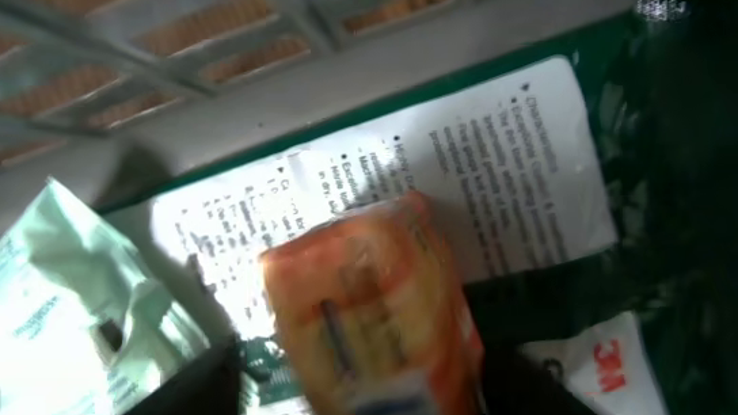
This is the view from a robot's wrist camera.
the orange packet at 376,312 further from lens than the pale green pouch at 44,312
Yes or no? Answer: no
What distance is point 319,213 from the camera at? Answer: about 125 millimetres
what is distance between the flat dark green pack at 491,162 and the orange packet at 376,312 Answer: about 62 millimetres
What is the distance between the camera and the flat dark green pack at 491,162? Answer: about 116 millimetres
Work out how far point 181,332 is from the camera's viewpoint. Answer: about 124 millimetres
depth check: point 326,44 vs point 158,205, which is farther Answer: point 158,205
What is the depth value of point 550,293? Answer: about 119 millimetres
